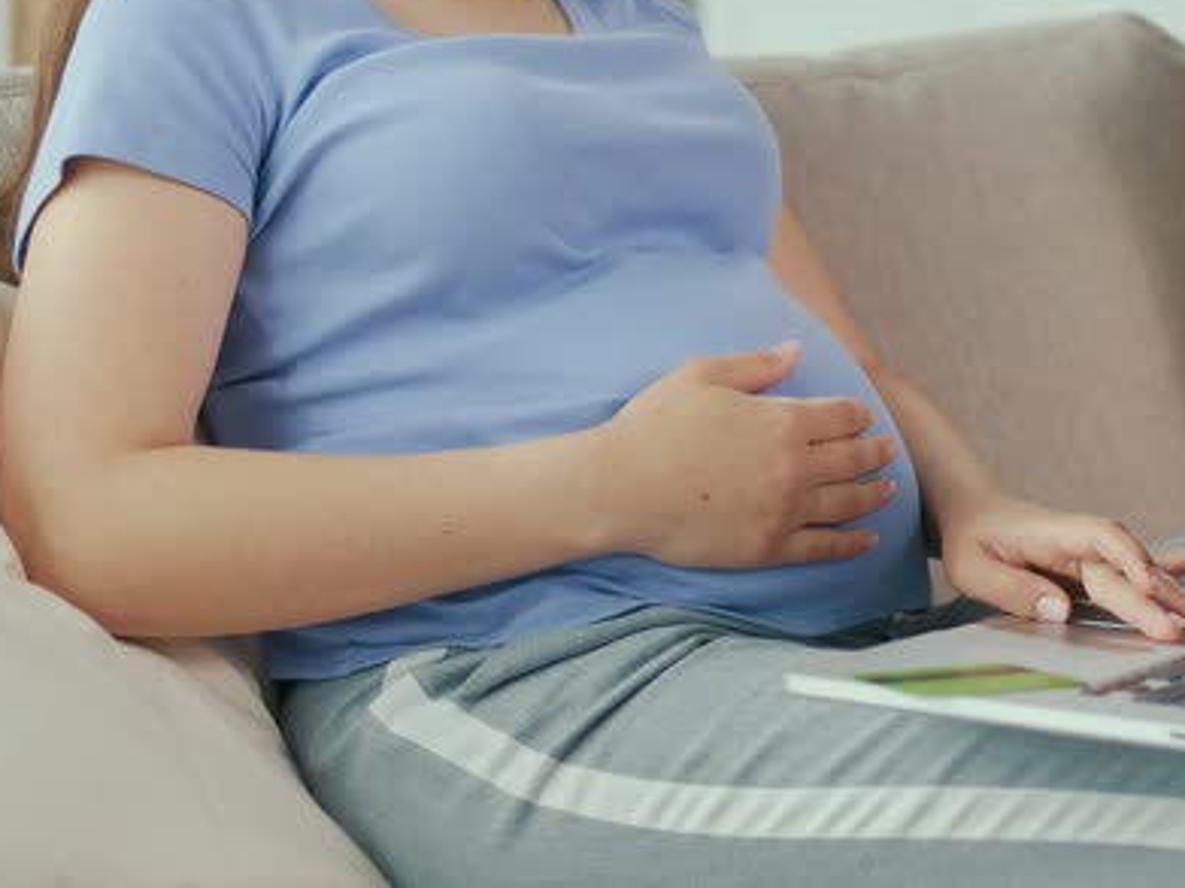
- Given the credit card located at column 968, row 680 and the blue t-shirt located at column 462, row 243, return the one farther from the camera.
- the blue t-shirt
